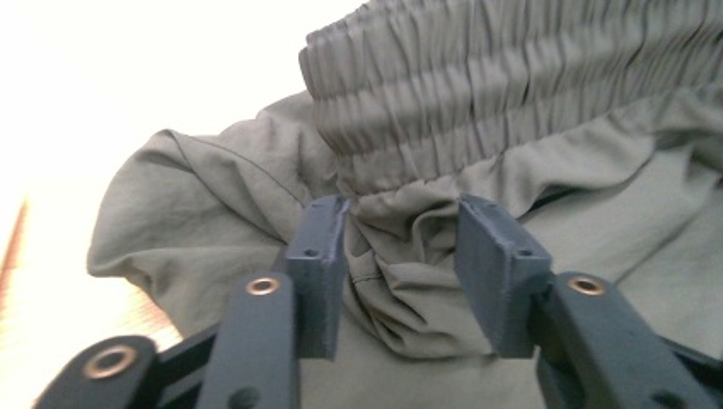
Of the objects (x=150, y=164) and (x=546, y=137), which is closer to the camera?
(x=150, y=164)

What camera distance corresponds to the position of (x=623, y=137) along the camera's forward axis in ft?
0.506

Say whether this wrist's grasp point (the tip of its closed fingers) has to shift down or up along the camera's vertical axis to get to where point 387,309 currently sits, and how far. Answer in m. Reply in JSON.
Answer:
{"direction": "down", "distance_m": 0.026}

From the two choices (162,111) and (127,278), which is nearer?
(127,278)

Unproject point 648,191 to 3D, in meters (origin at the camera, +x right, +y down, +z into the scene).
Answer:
(0.117, -0.005, 0.149)

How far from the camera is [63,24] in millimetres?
248

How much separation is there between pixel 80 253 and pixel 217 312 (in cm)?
7.9

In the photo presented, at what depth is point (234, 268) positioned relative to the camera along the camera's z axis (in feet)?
0.403

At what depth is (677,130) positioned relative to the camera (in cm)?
16.1

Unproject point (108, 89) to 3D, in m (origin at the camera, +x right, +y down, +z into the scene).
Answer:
(-0.146, -0.066, 0.211)

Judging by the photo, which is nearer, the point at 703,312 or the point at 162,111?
the point at 703,312

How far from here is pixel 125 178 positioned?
0.400 feet

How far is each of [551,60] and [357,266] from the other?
110 mm

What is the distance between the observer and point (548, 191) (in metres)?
0.148

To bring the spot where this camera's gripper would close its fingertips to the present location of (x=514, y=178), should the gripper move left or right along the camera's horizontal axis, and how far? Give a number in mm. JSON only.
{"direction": "right", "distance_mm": 50}

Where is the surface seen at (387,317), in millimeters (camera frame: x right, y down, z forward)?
(8, 36, 119)

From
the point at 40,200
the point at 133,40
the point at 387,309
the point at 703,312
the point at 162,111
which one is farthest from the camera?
the point at 133,40

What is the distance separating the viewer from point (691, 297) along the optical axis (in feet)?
0.472

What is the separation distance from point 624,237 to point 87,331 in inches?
7.95

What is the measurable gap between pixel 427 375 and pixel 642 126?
5.54 inches

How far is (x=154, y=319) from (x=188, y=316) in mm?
32

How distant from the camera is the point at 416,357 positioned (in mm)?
120

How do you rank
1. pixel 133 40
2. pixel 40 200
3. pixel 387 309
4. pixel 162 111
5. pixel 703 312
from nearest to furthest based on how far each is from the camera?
pixel 387 309 < pixel 703 312 < pixel 40 200 < pixel 162 111 < pixel 133 40

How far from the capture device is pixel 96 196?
16.7 centimetres

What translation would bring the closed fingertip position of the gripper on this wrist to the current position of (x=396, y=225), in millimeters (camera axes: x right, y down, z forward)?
(3, 0, 19)

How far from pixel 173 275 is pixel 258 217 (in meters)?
0.036

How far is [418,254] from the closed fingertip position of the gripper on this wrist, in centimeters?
2.1
